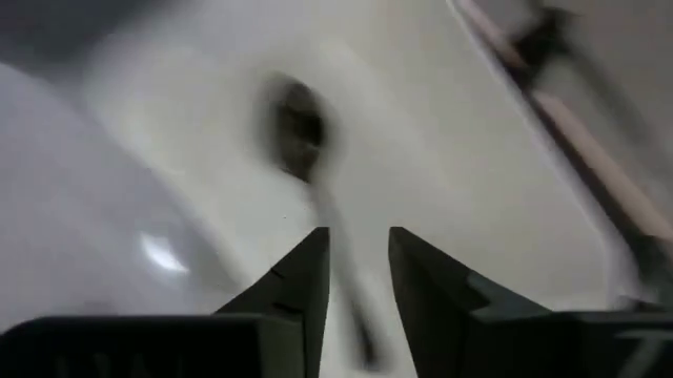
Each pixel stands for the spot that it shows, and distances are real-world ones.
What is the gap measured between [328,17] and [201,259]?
171 millimetres

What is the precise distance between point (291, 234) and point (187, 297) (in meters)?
0.069

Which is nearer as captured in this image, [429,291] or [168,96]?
[429,291]

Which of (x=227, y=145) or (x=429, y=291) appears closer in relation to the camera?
(x=429, y=291)

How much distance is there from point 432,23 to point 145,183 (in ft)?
0.681

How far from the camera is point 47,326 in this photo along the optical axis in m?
0.034

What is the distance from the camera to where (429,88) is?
0.224 metres

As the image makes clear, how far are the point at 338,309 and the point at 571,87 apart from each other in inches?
8.88

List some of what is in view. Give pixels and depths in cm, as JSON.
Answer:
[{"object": "dark spoon", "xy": [305, 147], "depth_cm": 21.1}]

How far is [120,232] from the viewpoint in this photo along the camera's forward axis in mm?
193

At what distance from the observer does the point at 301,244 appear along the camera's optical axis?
9.0cm

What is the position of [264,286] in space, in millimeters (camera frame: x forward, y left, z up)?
(67, 14, -19)

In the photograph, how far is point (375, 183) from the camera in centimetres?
21.2

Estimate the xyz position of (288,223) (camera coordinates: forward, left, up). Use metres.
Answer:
(0.206, 0.028, -0.020)

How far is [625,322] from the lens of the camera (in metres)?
0.037

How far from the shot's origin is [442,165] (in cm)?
21.8

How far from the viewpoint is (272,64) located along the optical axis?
0.705ft
